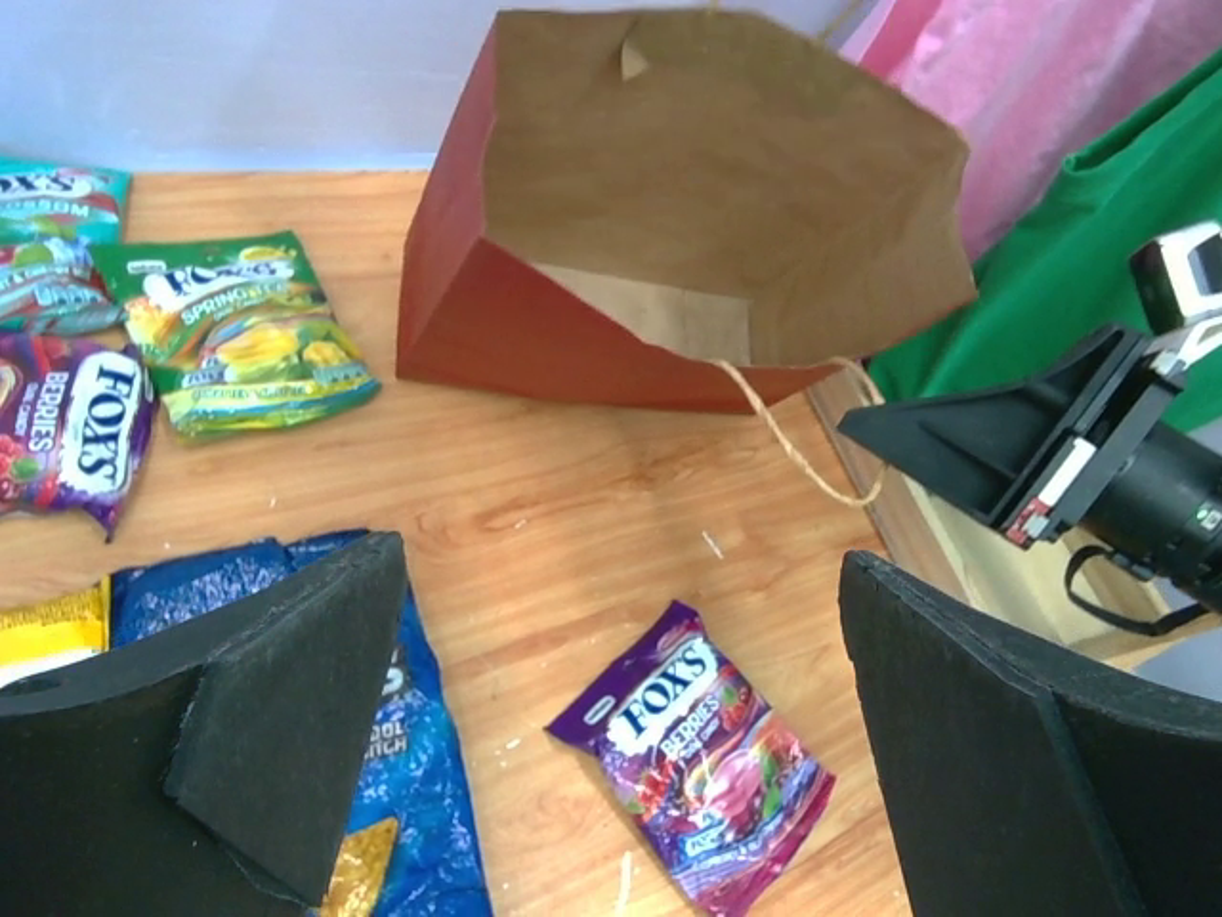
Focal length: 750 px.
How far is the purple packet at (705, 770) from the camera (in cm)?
48.3
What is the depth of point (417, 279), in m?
0.477
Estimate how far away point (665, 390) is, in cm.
55.2
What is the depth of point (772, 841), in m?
0.486
